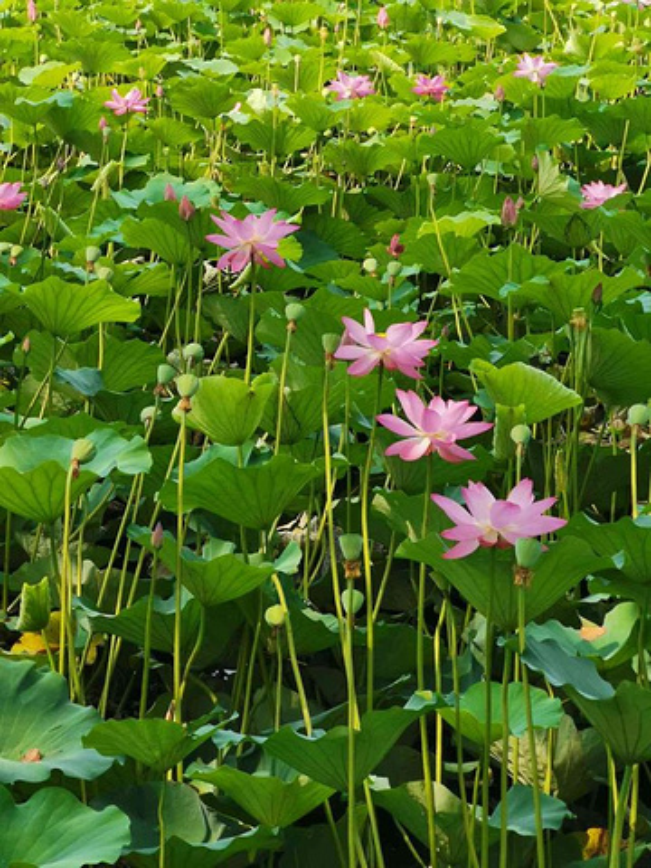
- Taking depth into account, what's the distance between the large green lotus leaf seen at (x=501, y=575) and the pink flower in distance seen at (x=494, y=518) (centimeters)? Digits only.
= 20.3
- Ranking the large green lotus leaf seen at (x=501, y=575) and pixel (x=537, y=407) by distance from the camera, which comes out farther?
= pixel (x=537, y=407)
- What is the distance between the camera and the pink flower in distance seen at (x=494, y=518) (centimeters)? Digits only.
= 359.5
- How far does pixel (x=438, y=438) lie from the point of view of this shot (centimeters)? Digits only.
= 391.1
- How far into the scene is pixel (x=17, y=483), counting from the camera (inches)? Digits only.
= 163.6
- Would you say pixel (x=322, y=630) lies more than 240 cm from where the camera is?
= yep
